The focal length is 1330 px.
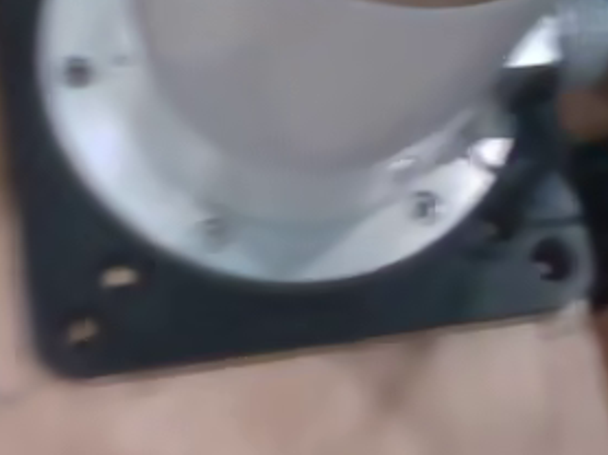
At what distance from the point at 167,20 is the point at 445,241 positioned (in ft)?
0.373

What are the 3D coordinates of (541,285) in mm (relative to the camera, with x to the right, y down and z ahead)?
(60, 15, 343)

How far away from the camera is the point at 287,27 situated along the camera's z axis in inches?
8.51

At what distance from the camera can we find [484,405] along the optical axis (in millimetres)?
334

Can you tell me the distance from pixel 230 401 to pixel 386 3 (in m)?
0.142

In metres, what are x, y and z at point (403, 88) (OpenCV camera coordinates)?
(0.017, -0.023, 0.230)

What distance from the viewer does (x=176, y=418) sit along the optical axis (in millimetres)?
317

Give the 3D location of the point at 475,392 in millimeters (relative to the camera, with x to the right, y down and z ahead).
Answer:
(43, 41, 335)

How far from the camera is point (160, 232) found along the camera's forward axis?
308 mm

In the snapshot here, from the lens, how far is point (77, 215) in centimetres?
31.2

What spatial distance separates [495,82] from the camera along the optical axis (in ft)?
0.778

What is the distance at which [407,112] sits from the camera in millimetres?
238

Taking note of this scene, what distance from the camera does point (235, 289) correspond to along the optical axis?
31.2 centimetres

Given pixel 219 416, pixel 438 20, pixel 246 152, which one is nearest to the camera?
pixel 438 20

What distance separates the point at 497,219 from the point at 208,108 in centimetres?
10.7

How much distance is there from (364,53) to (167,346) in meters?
0.121

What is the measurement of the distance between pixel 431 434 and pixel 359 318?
0.038 m

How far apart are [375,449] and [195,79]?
0.393 feet

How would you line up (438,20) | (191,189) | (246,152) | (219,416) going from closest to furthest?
(438,20), (246,152), (191,189), (219,416)

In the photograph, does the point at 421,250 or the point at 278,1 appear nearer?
the point at 278,1

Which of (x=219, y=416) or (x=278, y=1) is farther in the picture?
(x=219, y=416)

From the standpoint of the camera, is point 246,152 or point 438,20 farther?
point 246,152

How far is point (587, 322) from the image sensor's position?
347mm
